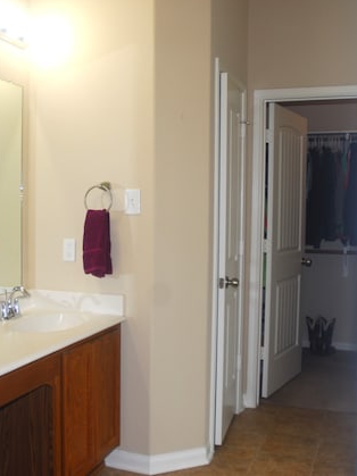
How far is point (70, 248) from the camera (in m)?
2.705
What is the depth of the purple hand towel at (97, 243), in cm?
253.9
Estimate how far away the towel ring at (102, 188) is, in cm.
261.9
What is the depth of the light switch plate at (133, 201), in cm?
258.2
